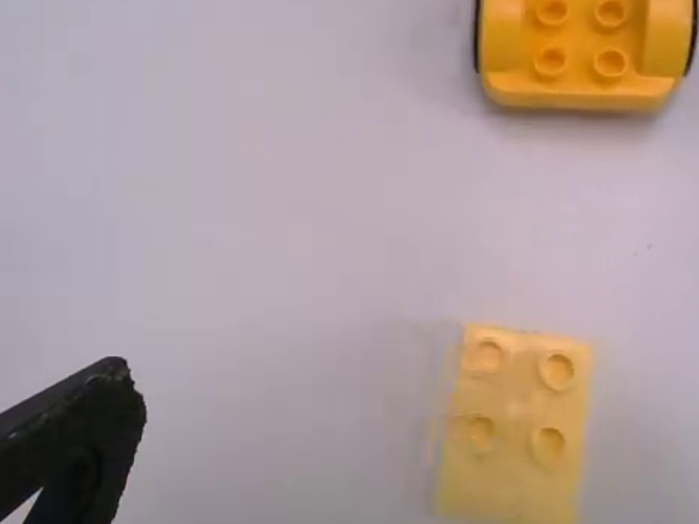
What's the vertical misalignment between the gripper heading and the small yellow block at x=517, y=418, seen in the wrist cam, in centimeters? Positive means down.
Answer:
+3.7
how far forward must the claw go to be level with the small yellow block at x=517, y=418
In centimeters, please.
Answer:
2.9
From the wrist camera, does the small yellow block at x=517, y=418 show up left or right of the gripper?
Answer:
right
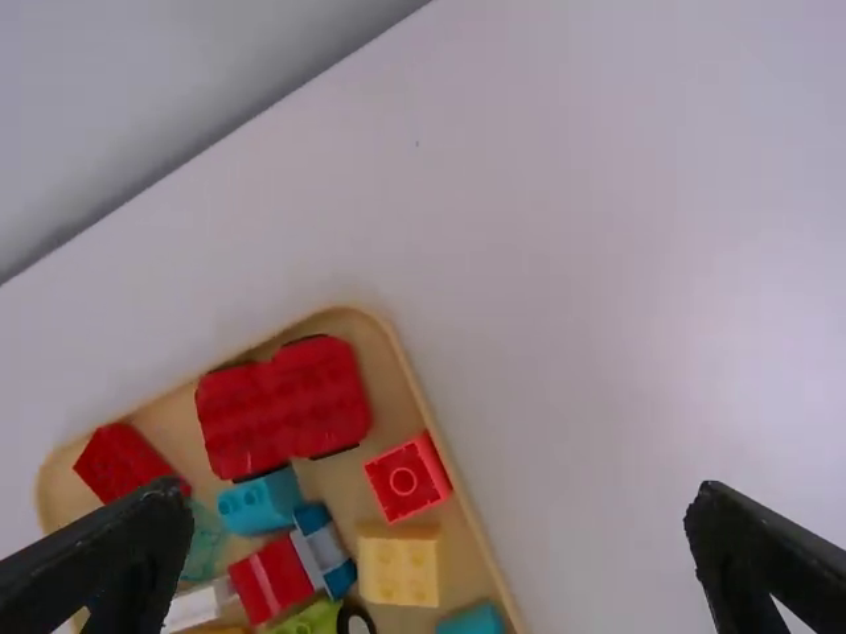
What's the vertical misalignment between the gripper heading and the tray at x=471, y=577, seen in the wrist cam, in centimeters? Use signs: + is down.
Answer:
+15.7
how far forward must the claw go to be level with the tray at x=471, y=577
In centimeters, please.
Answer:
10.5
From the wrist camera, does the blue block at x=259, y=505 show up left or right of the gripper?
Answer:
left
